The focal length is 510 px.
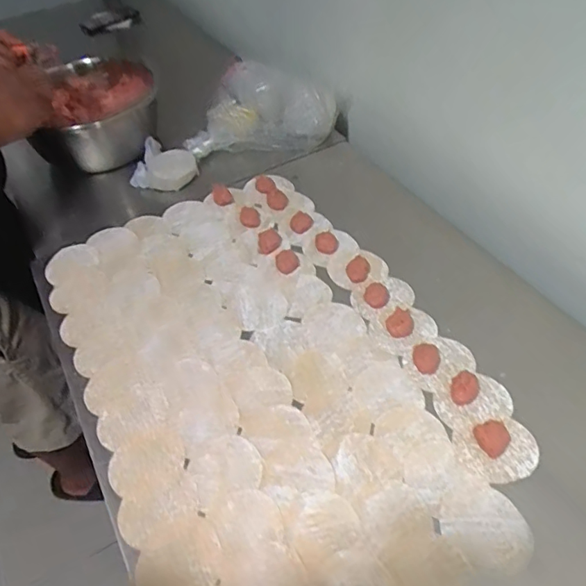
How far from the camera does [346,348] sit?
2.198 ft

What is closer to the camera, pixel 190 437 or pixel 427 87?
pixel 190 437

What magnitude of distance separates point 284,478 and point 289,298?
10.31 inches

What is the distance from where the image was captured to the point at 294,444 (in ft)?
1.916

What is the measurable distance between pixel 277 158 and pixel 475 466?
65.9 cm

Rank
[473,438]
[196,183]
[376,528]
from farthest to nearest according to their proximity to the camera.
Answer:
[196,183] → [473,438] → [376,528]

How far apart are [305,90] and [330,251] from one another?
0.324m

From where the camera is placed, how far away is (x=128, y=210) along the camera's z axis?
1.047 m

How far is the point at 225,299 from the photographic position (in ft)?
2.411

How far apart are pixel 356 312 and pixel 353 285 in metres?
0.047

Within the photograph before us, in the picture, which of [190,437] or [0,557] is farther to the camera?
[0,557]

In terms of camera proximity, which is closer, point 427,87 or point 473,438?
point 473,438

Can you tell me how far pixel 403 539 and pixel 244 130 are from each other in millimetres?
718

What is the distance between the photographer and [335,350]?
0.670 meters

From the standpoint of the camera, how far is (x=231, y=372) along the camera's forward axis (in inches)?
26.03

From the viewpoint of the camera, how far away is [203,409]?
2.052 ft

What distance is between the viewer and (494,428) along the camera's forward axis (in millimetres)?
567

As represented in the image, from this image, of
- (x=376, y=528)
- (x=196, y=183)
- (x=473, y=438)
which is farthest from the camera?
(x=196, y=183)

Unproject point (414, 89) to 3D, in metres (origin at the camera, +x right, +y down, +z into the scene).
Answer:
(0.234, -0.390, 0.985)

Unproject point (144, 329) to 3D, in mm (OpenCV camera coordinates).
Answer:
(-208, 51, 716)

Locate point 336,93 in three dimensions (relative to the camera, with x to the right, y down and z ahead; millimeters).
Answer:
(81, -373, 958)

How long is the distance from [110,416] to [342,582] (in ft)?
1.075

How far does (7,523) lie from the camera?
140.7 centimetres
